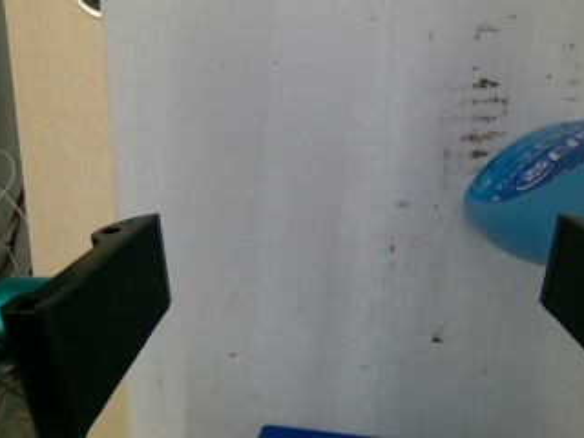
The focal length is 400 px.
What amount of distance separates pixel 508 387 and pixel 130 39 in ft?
1.217

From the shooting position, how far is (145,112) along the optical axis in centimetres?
29.5

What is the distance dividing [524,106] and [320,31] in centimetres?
14.3

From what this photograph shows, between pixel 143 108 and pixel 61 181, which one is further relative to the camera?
pixel 61 181

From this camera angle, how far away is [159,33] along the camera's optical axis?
28.3 centimetres

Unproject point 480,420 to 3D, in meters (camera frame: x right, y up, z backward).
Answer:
(0.142, -0.151, -0.286)

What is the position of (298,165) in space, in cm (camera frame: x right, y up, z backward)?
(0.5, 3.8, -28.0)

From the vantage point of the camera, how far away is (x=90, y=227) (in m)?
0.339

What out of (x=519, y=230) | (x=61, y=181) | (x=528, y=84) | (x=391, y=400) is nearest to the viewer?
(x=519, y=230)

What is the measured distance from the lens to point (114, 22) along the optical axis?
0.288 metres

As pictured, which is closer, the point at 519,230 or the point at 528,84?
the point at 519,230

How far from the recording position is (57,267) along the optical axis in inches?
13.81

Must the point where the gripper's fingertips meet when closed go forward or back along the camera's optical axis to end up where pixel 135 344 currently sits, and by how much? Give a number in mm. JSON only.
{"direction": "back", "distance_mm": 25}

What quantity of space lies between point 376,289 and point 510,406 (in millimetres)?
132

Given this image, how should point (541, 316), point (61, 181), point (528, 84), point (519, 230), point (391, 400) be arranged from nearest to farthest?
point (519, 230), point (528, 84), point (541, 316), point (391, 400), point (61, 181)

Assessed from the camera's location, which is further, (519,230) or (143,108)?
(143,108)

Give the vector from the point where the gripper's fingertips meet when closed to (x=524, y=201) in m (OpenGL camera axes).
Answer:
(0.094, 0.016, -0.069)

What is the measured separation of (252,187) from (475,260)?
0.544 ft

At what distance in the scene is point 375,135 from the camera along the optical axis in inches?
10.54

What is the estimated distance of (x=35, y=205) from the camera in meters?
0.349

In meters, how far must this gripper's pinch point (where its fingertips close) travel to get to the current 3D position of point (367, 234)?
0.171

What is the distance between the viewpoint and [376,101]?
10.39 inches

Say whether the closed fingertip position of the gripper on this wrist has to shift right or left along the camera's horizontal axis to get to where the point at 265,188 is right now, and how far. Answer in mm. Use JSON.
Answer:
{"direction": "left", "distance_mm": 36}

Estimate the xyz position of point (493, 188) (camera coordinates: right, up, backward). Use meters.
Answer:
(0.113, 0.017, -0.214)

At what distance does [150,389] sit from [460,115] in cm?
31.7

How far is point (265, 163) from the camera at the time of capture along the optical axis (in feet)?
0.933

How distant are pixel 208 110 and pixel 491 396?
0.294 meters
